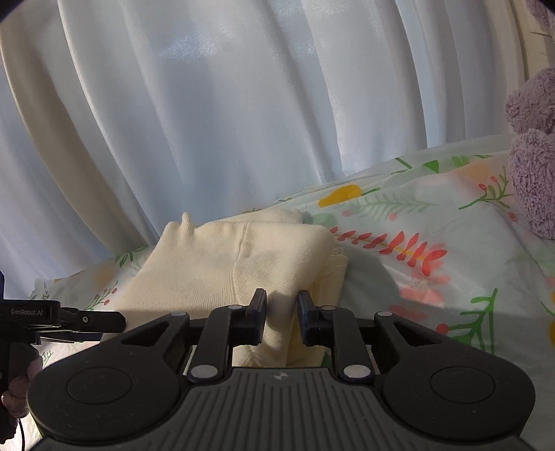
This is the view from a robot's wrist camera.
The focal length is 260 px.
- I'd like the distance from the camera to point (367,99). No need to be exact.
- ~0.32 m.
- what depth is point (355,133) at
No need to be exact.
- ~0.35 m.
- Of point (130,91) and point (413,144), which sits deeper in the scene?
- Point (413,144).
- Would you say point (322,160) is behind point (482,331), depth-wise, from the camera's view? Reply YES or NO.
- YES.
